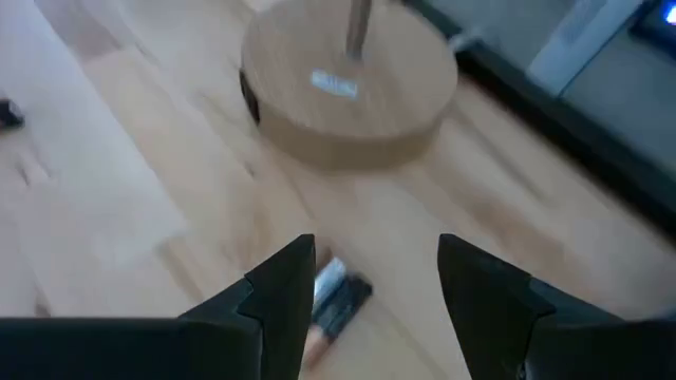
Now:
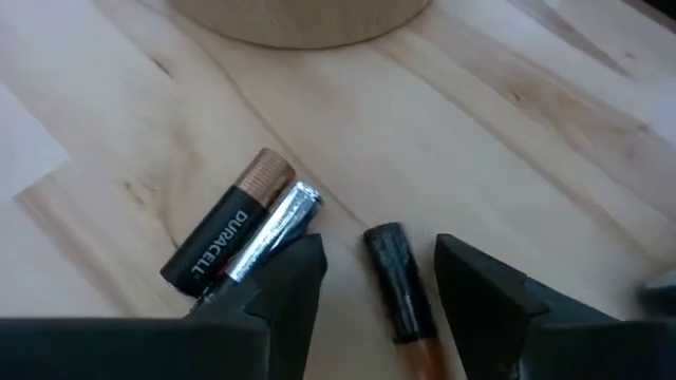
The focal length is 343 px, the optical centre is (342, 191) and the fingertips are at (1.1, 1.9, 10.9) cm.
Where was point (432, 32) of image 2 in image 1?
[428, 167]
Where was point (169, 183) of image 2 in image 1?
[249, 248]
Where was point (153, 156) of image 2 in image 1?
[240, 230]
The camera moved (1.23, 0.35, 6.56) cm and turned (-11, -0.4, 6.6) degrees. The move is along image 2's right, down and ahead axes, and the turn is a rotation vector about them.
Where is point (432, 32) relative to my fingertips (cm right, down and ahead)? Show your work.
In image 1: (428, 167)
Lens distortion: small
Corrected for the turn = (428, 167) rotated by (11, 0.4, -6.6) degrees = (426, 89)
Disparity in y = 89 - 32 = 57 px
Pixels from centre = 89 - 191 = -102 px
Depth = (focal length × move down - pixels from centre × move ahead) / disparity = (343 × 0.35 - (-102) × 6.56) / 57 = (120.05 - (-669.12)) / 57 = 789.17 / 57 = 13.8 cm
Right of the camera = (x - centre x) × depth / focal length = (432 - 342) × 13.8 / 343 = 3.6 cm
Down from the camera = (y - centre y) × depth / focal length = (32 - 191) × 13.8 / 343 = -6.4 cm
Offset = (right, down, depth) - fingertips = (3.6, -6.4, 13.8) - (1.1, 1.9, 10.9) = (2.5, -8.3, 2.9) cm
If I closed now, would that point be between the fingertips? no
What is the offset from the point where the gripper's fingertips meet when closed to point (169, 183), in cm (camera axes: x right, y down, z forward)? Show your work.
In image 1: (249, 248)
Lens distortion: small
Corrected for the turn = (249, 248) rotated by (11, 0.4, -6.6) degrees = (256, 192)
Disparity in x = 256 - 169 = 87 px
Pixels from centre = 256 - 342 = -86 px
Depth = (focal length × move right - pixels from centre × move ahead) / disparity = (343 × 1.23 - (-86) × 6.56) / 87 = (421.89 - (-564.16)) / 87 = 986.05 / 87 = 11.3 cm
Right of the camera = (x - centre x) × depth / focal length = (169 - 342) × 11.3 / 343 = -5.7 cm
Down from the camera = (y - centre y) × depth / focal length = (183 - 191) × 11.3 / 343 = -0.3 cm
Offset = (right, down, depth) - fingertips = (-5.7, -0.3, 11.3) - (1.1, 1.9, 10.9) = (-6.8, -2.2, 0.4) cm
If I closed now, would that point be between the fingertips? no
